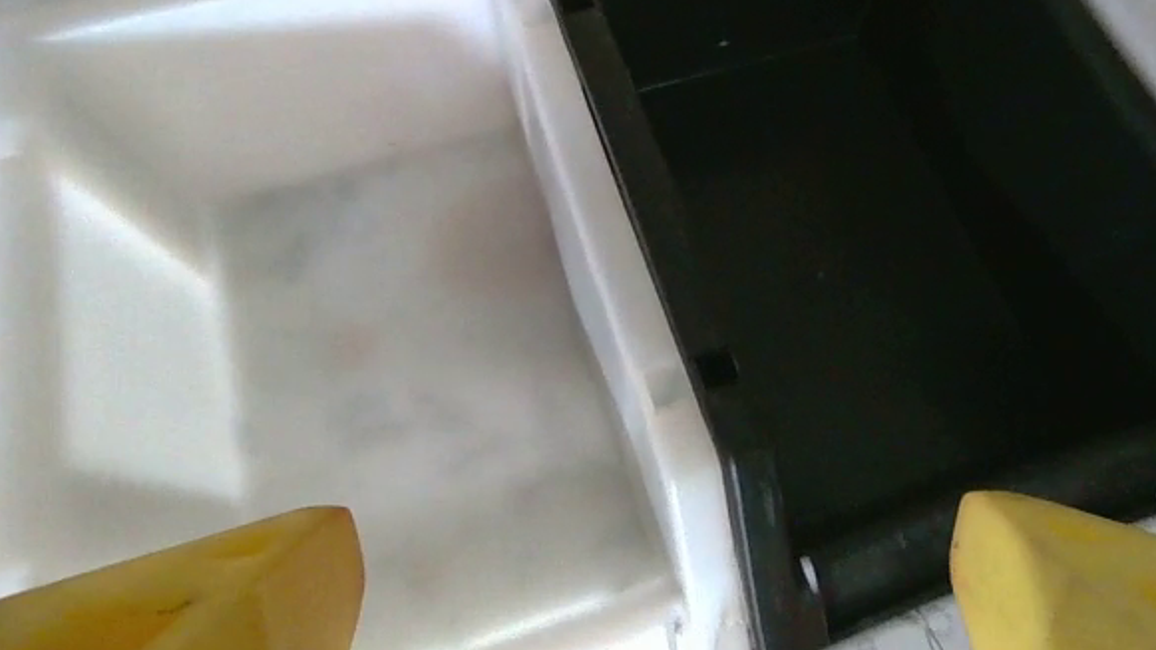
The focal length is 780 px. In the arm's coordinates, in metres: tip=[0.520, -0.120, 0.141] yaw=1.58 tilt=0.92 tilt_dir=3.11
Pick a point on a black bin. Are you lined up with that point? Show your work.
Black bin: at (950, 265)
Spot straight below the gripper: (635, 582)
Offset right in the picture ≈ 0.097 m
Offset up in the picture ≈ 0.091 m
Picture right, in the arm's axes = (cos(yaw), sin(yaw)) = (cos(1.58), sin(1.58)) = (-0.009, 1.000)
Picture up, in the arm's axes = (-sin(yaw), cos(yaw)) = (-1.000, -0.009)
Move = offset right × picture right + offset up × picture up = 0.097 × (-0.009, 1.000) + 0.091 × (-1.000, -0.009) = (-0.092, 0.096) m
Goal = tip + move = (0.520, -0.120) + (-0.092, 0.096) = (0.428, -0.024) m
Length of the move = √((-0.092)² + 0.096²) = 0.133 m
Lined up (within 0.02 m)? 0.133 ≥ 0.02, so no
